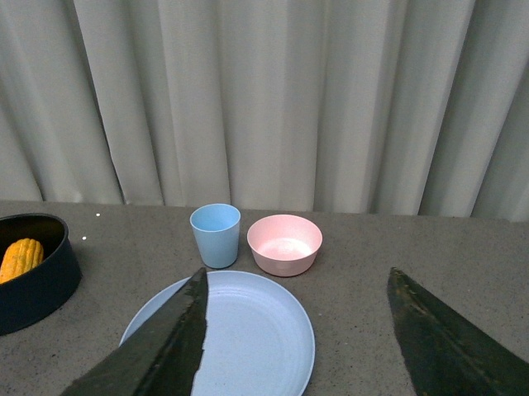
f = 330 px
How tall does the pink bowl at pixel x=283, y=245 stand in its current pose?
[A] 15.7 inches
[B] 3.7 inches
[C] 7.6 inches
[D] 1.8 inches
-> [D] 1.8 inches
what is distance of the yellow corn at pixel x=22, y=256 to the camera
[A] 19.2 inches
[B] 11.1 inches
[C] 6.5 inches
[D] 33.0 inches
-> [A] 19.2 inches
